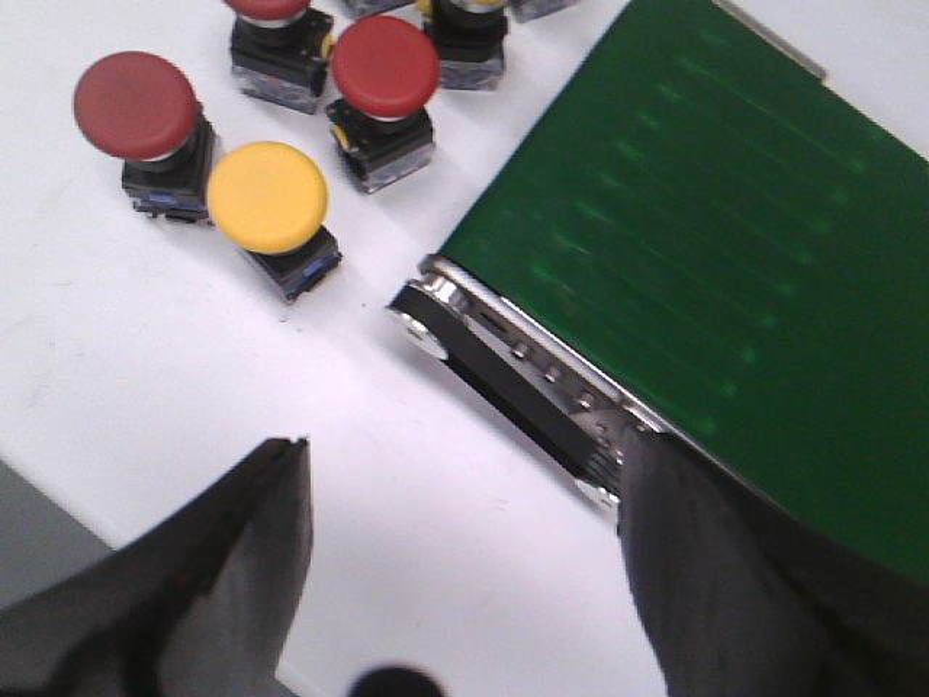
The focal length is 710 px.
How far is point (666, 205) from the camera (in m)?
0.262
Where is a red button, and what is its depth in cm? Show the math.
Position in the image: (137, 109)
Edge pixels: (137, 53), (137, 159)
Apparent size = 159 - 53 = 106 px
True size: about 3.8 cm
Depth = focal length * true size / apparent size = 710 * 3.8 / 106 = 25.5 cm
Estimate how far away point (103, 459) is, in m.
0.282
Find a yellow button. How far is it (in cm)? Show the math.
Position in the image: (266, 195)
Edge pixels: (208, 197), (327, 197)
Apparent size = 327 - 208 = 119 px
True size: about 3.9 cm
Depth = focal length * true size / apparent size = 710 * 3.9 / 119 = 23.3 cm
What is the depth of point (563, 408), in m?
0.269
